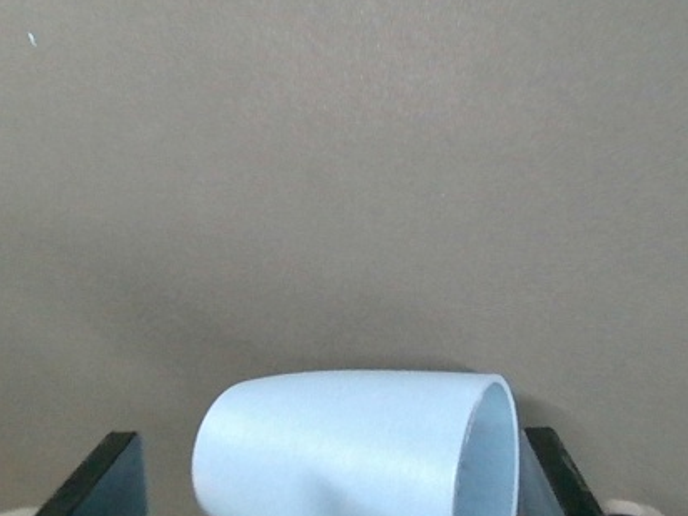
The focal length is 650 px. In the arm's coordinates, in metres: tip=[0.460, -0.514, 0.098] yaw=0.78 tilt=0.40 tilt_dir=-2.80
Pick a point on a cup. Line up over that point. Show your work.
Cup: pixel (336, 480)
Spot straight below the gripper: (389, 435)
Offset right in the picture ≈ -0.016 m
Offset up in the picture ≈ -0.014 m
Picture right, in the arm's axes = (cos(yaw), sin(yaw)) = (cos(0.78), sin(0.78)) = (0.711, 0.703)
Picture up, in the arm's axes = (-sin(yaw), cos(yaw)) = (-0.703, 0.711)
Move = offset right × picture right + offset up × picture up = -0.016 × (0.711, 0.703) + (-0.014) × (-0.703, 0.711) = (-0.002, -0.021) m
Goal = tip + move = (0.460, -0.514) + (-0.002, -0.021) = (0.458, -0.535) m
Distance to move = √((-0.002)² + (-0.021)²) = 0.021 m
Lined up before the move (within 0.02 m)? 0.021 ≥ 0.02, so no
